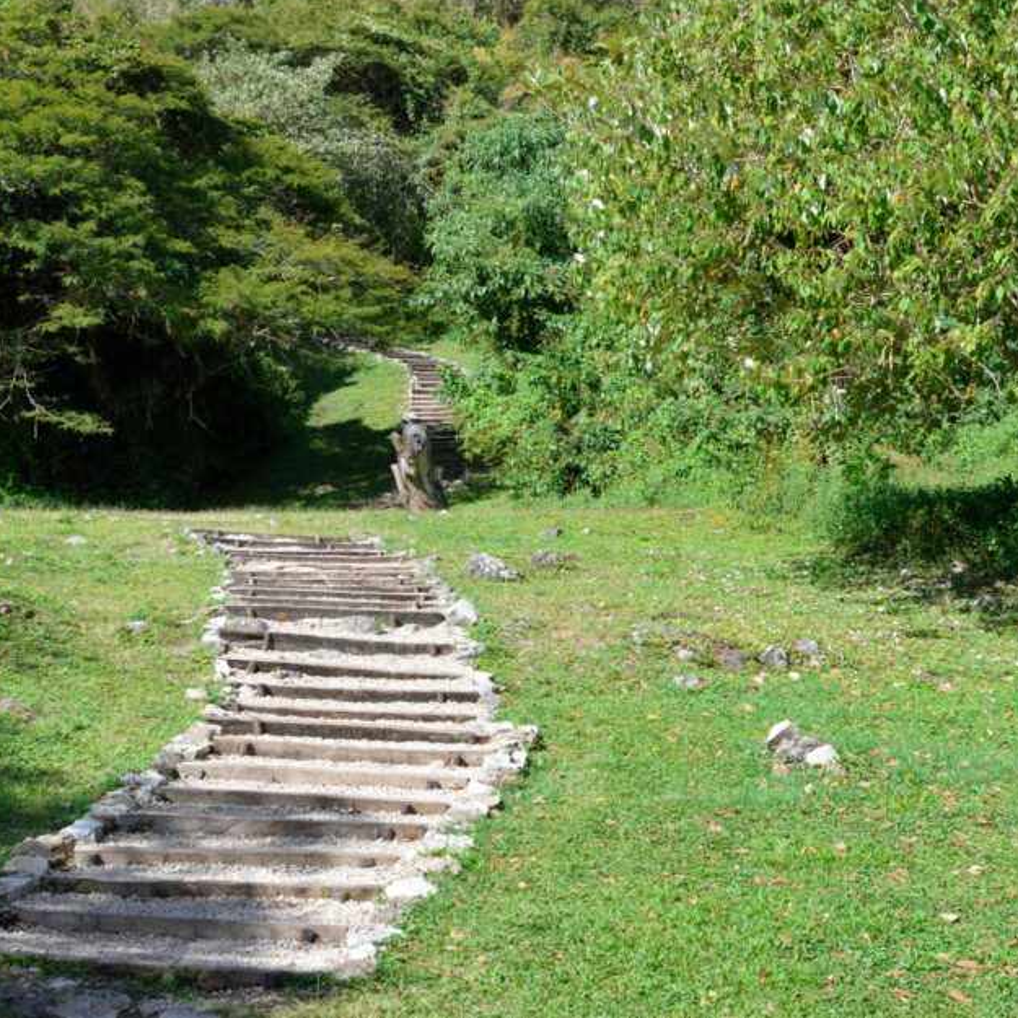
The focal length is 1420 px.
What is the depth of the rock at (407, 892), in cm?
751.2
